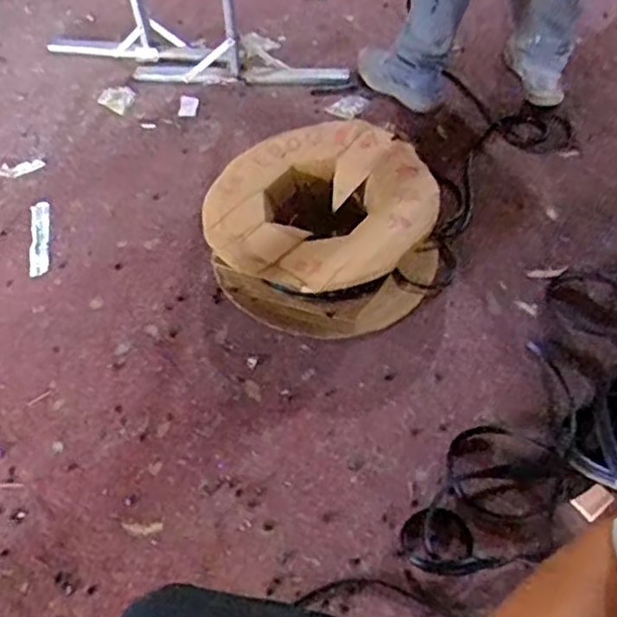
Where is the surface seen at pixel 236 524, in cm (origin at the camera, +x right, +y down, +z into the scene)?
(-12.6, 37.5, 120.6)

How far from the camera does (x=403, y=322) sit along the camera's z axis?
1.473m

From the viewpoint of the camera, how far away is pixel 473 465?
126.7cm

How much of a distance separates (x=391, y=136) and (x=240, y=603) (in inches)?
46.45

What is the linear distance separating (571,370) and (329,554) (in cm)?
61.2

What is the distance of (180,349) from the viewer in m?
1.438

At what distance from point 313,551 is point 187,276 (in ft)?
2.220

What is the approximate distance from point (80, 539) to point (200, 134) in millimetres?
1109

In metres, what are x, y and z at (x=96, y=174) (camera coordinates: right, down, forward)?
(-0.552, -0.347, 1.785)

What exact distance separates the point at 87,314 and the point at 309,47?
1222 mm

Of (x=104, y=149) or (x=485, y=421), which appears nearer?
(x=485, y=421)

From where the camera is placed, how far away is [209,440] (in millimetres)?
1293

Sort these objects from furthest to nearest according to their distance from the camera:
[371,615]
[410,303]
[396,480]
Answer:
[410,303] > [396,480] > [371,615]

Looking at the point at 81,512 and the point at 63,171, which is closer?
the point at 81,512

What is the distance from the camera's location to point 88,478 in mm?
1251

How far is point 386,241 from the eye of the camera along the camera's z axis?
1.385 m

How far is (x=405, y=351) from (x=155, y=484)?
55.5cm

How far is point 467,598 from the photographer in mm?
1124

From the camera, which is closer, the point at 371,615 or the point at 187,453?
the point at 371,615

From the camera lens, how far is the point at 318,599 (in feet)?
3.717

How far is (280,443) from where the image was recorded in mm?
1288

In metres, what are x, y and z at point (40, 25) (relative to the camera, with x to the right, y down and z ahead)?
(-0.926, -0.977, 2.359)

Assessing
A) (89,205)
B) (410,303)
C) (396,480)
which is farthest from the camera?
(89,205)
